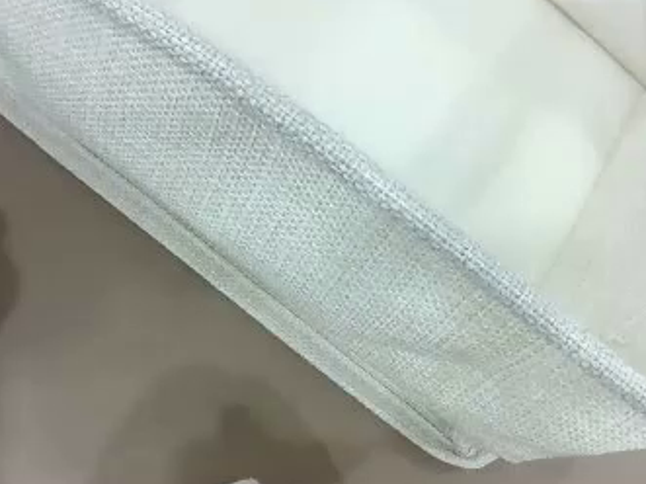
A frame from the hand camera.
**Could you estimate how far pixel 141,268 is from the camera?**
The camera sees pixel 141,268 at a depth of 24.0 cm.

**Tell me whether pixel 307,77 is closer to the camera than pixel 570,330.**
no

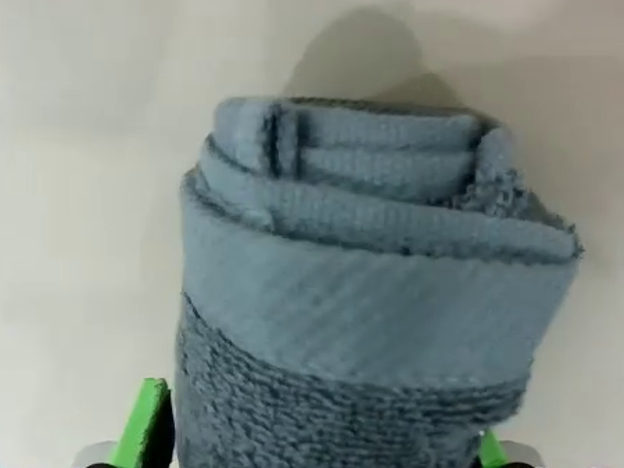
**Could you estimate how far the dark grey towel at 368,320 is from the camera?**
The camera sees the dark grey towel at 368,320 at a depth of 7.5 cm.

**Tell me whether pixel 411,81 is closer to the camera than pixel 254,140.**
no

